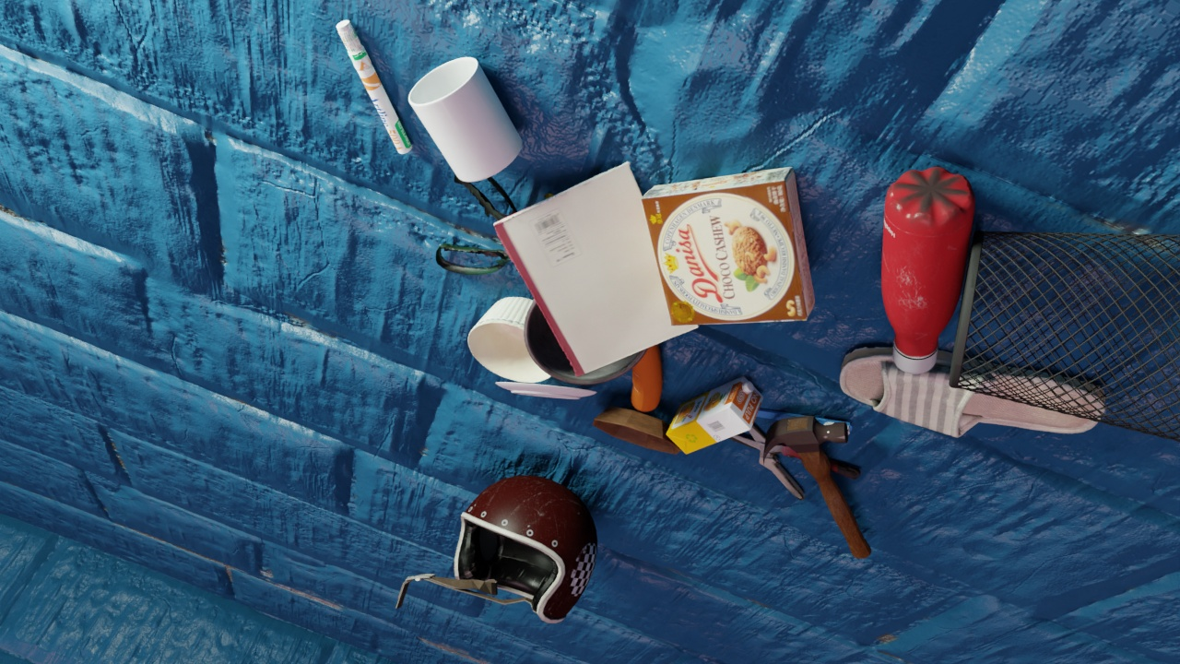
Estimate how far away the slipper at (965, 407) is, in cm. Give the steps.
Opposite edges: (845, 355), (1086, 430)
Actual size across the view ≈ 27.9 cm
Size in the image = √((1086 - 845)² + (430 - 355)²) = 252 px
Focal length ≈ 850 px
Distance from the camera = focal length · actual size / size in the image = 850 · 27.9 / 252 = 94.1 cm
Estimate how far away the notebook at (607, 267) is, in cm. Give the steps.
Opposite edges: (561, 192), (630, 355)
Actual size across the view ≈ 18.9 cm
Size in the image = √((630 - 561)² + (355 - 192)²) = 177 px
Distance from the camera = focal length · actual size / size in the image = 850 · 18.9 / 177 = 90.8 cm
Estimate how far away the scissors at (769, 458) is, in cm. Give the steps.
Opposite edges: (732, 437), (860, 473)
Actual size across the view ≈ 18.1 cm
Size in the image = √((860 - 732)² + (473 - 437)²) = 133 px
Distance from the camera = focal length · actual size / size in the image = 850 · 18.1 / 133 = 115.7 cm
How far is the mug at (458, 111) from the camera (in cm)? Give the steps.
Opposite edges: (435, 67), (496, 174)
Actual size across the view ≈ 11.9 cm
Size in the image = √((496 - 435)² + (174 - 67)²) = 123 px
Distance from the camera = focal length · actual size / size in the image = 850 · 11.9 / 123 = 82.2 cm
